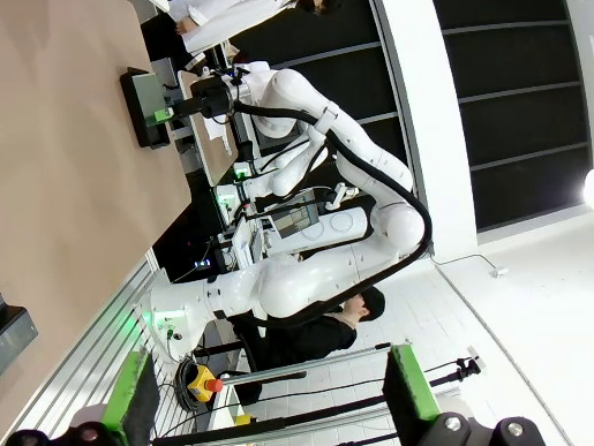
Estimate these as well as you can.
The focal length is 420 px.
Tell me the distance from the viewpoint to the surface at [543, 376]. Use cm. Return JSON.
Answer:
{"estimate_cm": 272.6}
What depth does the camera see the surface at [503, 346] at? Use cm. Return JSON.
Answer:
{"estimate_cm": 318.6}
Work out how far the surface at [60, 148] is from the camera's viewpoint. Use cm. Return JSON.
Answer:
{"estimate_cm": 52.0}
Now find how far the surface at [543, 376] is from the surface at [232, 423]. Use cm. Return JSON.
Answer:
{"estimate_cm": 266.7}
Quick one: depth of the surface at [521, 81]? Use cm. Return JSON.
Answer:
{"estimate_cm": 451.3}
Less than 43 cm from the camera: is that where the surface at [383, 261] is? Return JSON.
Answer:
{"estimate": false}
